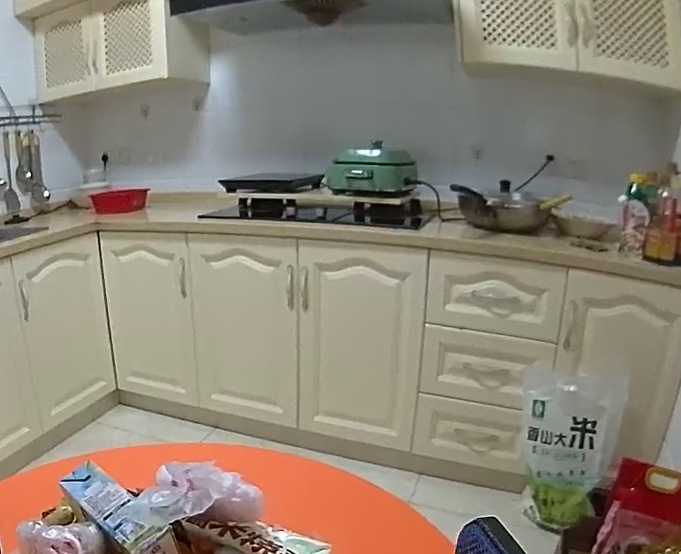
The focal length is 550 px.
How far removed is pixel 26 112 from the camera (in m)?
2.075

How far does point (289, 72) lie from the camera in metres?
2.109

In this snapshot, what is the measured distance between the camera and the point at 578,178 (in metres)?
1.863

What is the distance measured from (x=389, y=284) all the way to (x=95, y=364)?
1.142 m

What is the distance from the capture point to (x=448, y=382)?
1.607 meters

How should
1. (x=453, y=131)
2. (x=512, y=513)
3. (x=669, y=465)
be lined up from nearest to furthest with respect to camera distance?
(x=669, y=465), (x=512, y=513), (x=453, y=131)

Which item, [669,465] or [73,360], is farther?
[73,360]

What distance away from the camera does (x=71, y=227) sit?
1.748 meters

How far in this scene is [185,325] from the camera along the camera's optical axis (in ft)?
6.036

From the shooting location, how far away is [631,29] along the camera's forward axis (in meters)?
1.424

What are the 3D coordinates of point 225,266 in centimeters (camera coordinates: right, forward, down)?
(-37.0, 174.0, -3.7)

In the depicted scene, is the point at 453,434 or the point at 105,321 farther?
the point at 105,321

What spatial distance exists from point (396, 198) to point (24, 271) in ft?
3.935

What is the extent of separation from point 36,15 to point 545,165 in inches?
86.18

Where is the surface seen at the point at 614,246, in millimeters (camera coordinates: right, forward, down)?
(877, 1582, -125)

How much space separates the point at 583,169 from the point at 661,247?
55.3 centimetres

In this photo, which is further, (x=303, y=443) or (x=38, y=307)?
(x=303, y=443)

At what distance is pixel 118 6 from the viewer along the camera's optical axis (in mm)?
1913

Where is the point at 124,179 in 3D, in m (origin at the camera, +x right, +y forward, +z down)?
(-0.996, 2.417, -0.487)

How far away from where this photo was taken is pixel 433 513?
150.7 centimetres

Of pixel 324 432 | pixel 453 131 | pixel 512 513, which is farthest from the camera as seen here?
pixel 453 131

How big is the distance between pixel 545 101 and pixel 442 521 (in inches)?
58.24

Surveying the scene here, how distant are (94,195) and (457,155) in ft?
4.655
